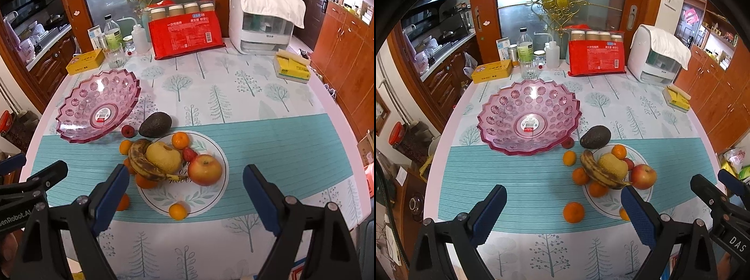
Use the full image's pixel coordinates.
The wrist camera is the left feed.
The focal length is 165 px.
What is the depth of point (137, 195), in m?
0.316
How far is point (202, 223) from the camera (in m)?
0.274
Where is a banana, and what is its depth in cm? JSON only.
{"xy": [142, 164], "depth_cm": 28.3}
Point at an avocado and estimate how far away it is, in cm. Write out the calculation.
Position in the image: (155, 124)
Edges: (144, 137), (168, 114)
Span in pixels = sqrt((168 - 144)^2 + (137 - 114)^2) = 33 px
Real span: about 7.7 cm
Distance = focal length * real span / span in pixels = 165 * 7.7 / 33 = 38.5 cm
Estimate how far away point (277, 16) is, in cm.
42.8
